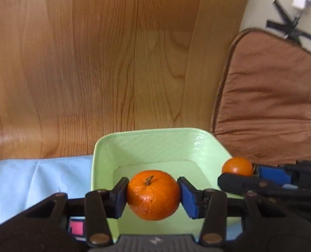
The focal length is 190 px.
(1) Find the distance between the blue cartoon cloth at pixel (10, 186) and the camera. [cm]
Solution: 21.9cm
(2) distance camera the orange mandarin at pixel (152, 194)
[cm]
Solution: 11.7cm
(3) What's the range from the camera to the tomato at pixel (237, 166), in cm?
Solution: 15.6cm
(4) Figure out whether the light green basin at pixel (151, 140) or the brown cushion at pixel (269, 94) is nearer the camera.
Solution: the light green basin
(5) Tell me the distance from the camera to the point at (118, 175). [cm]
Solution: 26.5cm
